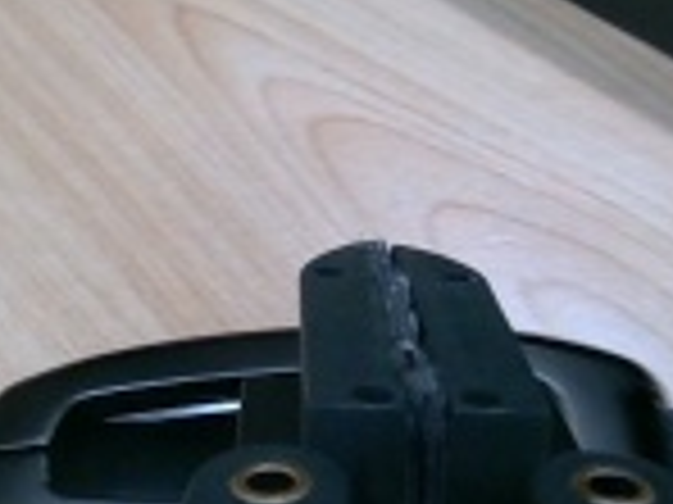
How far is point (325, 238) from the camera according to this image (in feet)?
0.52

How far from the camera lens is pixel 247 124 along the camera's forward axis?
0.583 ft

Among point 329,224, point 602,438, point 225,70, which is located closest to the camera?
point 602,438

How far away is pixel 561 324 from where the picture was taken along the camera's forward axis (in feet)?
0.48

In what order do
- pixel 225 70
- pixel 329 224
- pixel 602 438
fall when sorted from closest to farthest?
pixel 602 438
pixel 329 224
pixel 225 70

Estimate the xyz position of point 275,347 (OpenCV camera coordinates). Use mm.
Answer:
(-7, 11, 112)

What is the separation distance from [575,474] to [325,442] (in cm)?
1.9

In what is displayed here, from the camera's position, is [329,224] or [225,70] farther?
[225,70]

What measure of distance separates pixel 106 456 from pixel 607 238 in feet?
0.28

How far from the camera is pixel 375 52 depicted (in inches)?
7.42

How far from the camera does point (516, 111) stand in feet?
0.57

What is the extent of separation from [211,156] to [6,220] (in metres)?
0.04

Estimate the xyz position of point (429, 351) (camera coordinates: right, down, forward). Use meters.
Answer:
(0.008, 0.009, 0.087)

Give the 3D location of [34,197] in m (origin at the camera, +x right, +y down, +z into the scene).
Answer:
(-0.053, -0.009, 0.170)

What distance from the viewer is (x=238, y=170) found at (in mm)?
170

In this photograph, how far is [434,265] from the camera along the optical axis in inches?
4.10

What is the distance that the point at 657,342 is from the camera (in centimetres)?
14.2

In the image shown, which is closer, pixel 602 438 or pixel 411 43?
pixel 602 438

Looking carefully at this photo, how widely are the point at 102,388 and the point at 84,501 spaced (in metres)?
0.01

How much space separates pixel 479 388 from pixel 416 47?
119 millimetres

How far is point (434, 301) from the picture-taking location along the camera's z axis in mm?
94

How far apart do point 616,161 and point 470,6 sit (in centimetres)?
4.8
